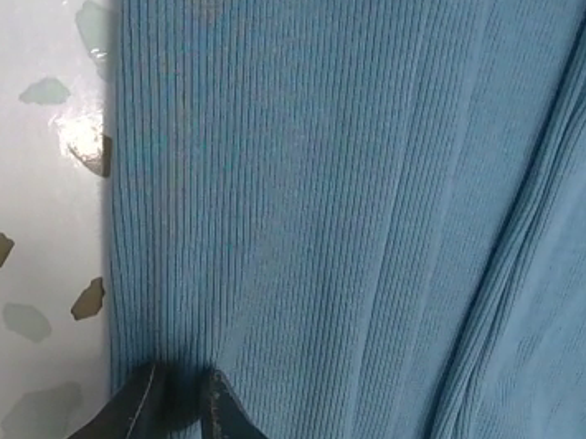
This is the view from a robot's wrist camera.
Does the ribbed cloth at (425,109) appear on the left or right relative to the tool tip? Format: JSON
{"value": "right"}
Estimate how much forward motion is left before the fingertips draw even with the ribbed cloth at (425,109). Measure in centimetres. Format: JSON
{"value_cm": 5.0}
